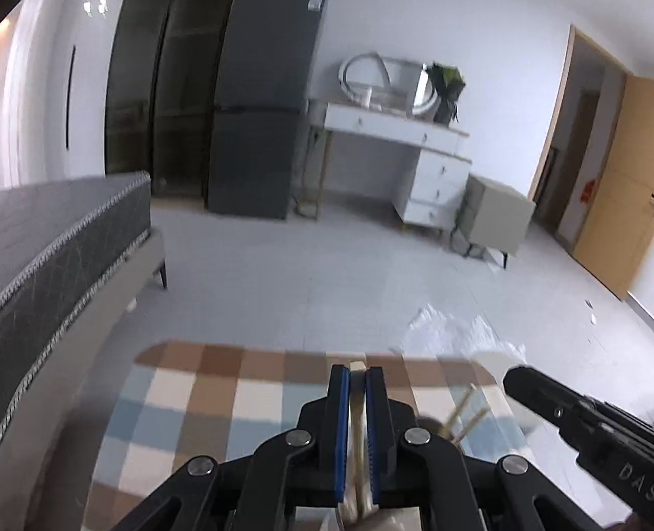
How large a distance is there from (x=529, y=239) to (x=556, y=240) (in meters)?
0.691

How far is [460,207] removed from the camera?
6.280ft

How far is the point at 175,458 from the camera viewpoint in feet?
0.927

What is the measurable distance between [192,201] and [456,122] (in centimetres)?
181.9

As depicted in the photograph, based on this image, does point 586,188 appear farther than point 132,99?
Yes

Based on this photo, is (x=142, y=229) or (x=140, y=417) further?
(x=142, y=229)

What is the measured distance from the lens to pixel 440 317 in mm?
1189

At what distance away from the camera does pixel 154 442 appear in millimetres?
293

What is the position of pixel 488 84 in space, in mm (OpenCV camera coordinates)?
(1095, -1329, 1754)

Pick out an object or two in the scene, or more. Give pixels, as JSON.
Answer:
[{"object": "pale wooden chopstick", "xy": [356, 370]}]

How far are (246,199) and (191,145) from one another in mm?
493

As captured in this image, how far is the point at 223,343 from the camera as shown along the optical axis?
933 mm

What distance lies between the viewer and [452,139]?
1.623 m

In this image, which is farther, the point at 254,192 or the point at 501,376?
the point at 254,192

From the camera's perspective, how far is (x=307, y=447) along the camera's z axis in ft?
0.239

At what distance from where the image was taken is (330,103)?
1.524 m

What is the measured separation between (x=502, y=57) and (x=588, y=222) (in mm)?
1743

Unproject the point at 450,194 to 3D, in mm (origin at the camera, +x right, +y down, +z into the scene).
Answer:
(738, -450, 1790)
